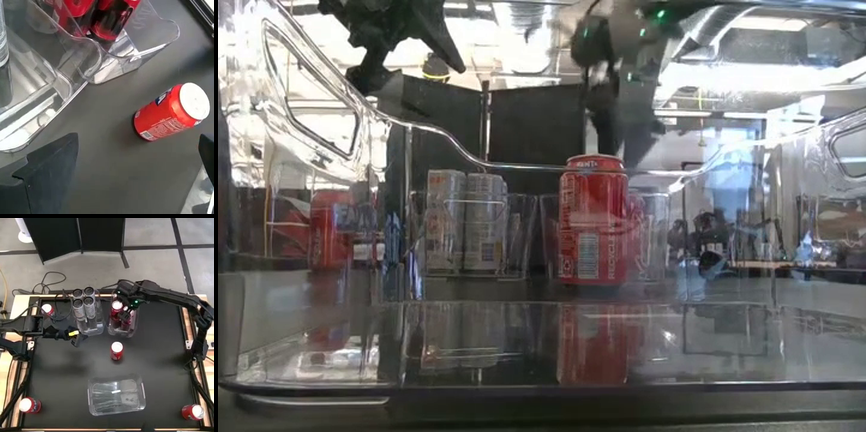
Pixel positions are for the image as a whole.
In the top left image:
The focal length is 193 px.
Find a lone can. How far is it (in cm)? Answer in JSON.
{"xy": [171, 112], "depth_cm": 26.3}
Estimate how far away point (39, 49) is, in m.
0.325
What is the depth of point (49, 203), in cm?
7.5
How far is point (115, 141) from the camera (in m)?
0.331
